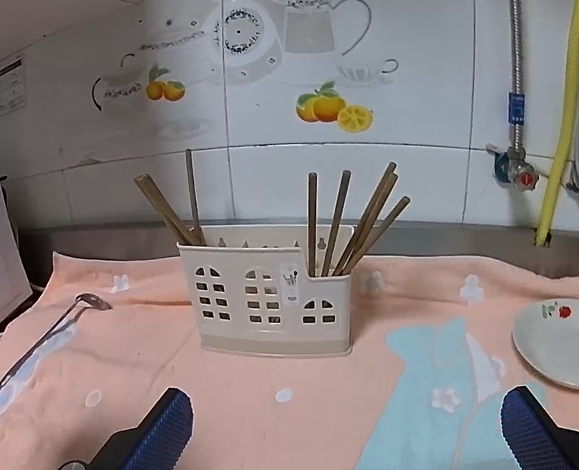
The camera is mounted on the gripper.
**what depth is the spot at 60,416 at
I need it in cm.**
Roughly 35.5 cm

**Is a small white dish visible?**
Yes

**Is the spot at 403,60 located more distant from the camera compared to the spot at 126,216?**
No

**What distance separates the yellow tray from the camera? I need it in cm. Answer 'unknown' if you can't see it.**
unknown

